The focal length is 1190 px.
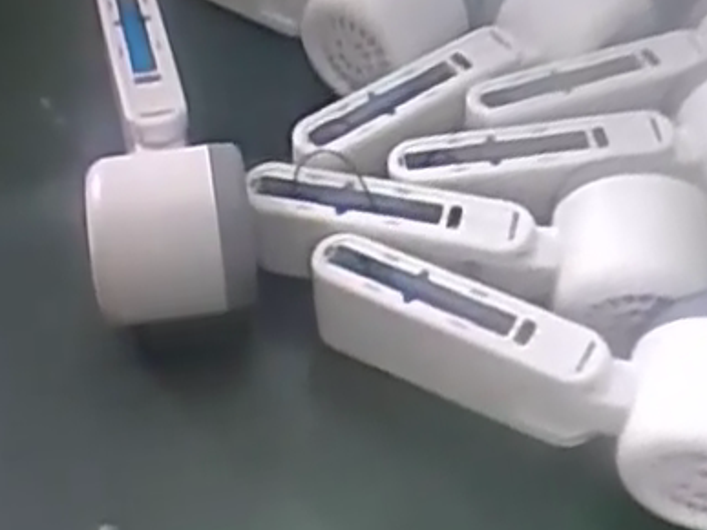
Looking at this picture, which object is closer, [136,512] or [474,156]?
[136,512]

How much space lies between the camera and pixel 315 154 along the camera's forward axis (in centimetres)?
42.6

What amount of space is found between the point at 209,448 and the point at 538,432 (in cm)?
10.9

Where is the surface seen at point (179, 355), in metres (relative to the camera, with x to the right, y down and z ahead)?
(-0.061, 0.032, 0.422)

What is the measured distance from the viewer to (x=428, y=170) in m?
0.428

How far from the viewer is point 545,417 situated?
39.0 centimetres

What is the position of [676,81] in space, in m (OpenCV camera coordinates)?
(0.122, -0.069, 0.447)

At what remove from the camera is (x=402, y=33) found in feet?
1.539

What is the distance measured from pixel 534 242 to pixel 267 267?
0.098 m

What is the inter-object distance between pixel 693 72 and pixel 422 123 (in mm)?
104

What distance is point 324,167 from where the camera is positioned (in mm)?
423

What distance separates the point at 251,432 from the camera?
0.407 metres

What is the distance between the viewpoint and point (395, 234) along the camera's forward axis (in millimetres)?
408

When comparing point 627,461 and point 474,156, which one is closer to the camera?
point 627,461

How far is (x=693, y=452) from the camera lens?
358 millimetres

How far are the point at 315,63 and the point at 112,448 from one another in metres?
0.189

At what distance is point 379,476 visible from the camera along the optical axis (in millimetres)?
394

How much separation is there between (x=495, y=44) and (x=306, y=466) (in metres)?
0.176

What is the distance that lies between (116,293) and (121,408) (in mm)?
41

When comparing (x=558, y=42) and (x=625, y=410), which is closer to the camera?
(x=625, y=410)

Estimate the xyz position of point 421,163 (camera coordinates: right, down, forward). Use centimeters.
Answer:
(2.4, -3.7, 43.0)
